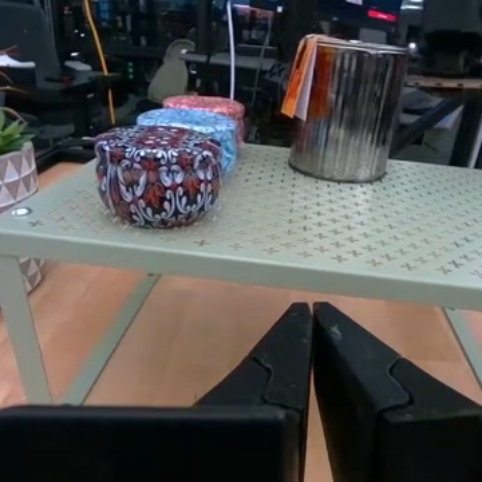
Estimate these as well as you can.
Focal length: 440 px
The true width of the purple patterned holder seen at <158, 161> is 0.054 meters.
